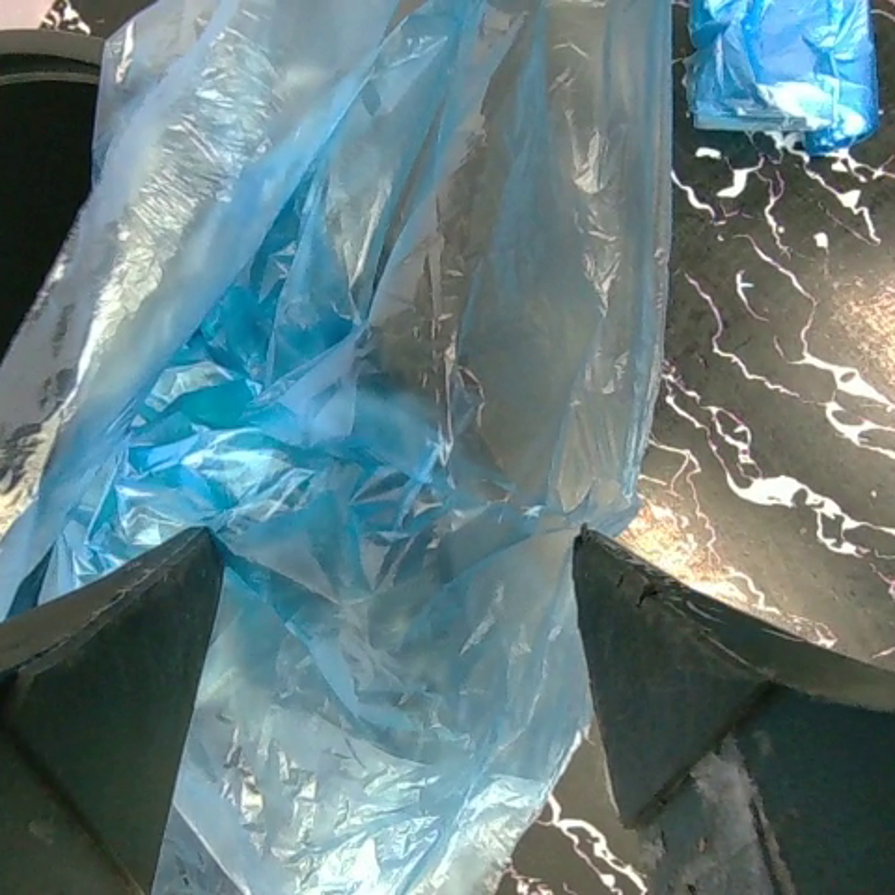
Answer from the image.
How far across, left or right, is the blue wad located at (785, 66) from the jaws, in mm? Close to 164 mm to the right.
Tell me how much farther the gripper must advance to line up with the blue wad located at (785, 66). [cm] It's 24.3 cm.
